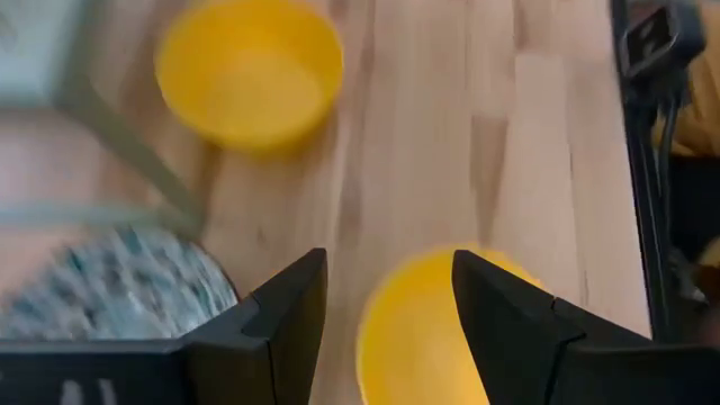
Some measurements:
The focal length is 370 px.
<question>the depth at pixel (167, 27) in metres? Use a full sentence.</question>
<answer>The camera sees pixel (167, 27) at a depth of 0.292 metres.</answer>
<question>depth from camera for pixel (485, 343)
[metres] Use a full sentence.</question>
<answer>Pixel (485, 343) has a depth from the camera of 0.085 metres.</answer>
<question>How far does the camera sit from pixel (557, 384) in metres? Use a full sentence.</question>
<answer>Relative to the camera, pixel (557, 384) sits at a depth of 0.060 metres.</answer>
